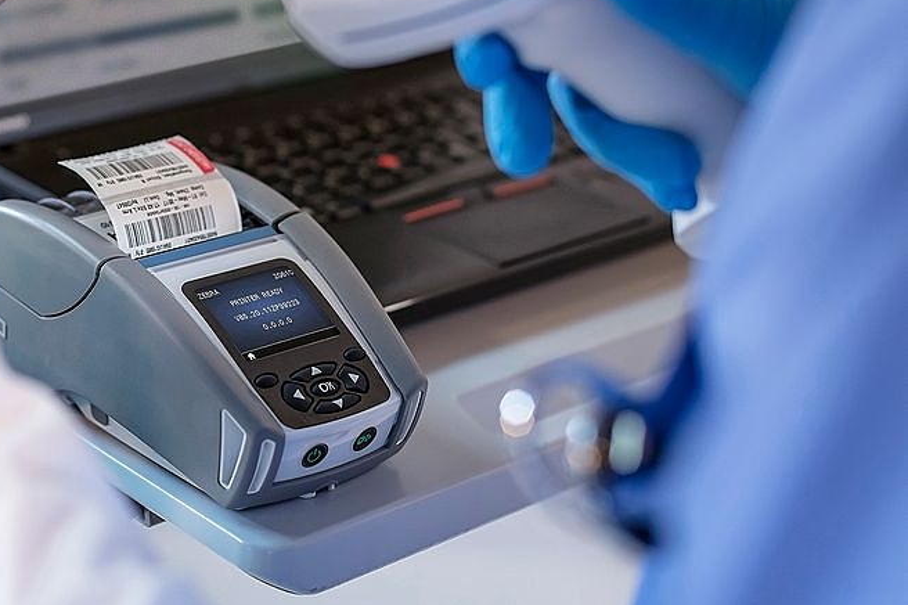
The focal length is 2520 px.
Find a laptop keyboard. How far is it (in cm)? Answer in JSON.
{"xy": [367, 150], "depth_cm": 117.3}
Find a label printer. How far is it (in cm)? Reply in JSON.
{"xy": [208, 345], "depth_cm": 89.9}
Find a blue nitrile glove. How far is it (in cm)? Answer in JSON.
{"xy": [670, 0], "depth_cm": 81.8}
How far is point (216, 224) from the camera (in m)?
0.963
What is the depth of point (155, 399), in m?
0.921
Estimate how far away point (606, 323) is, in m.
1.099
